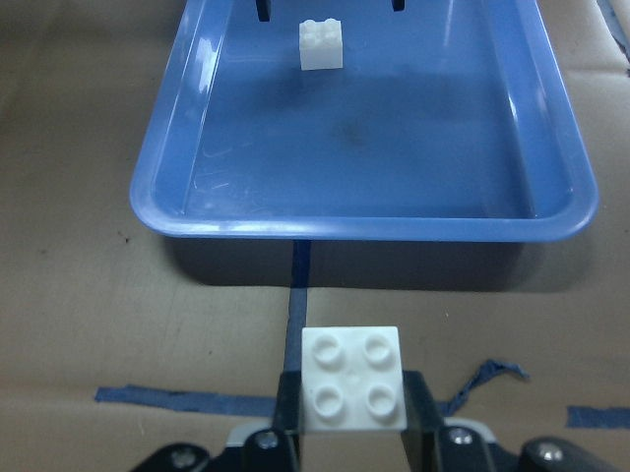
In image terms, the vertical direction the tray at pixel [440, 137] must move to reach the white block at pixel [350, 364] is down.
the white block at pixel [350, 364] is the destination; in depth from the camera, the tray at pixel [440, 137] goes closer
To be horizontally centred in the photo, the tray at pixel [440, 137] would need to move left.
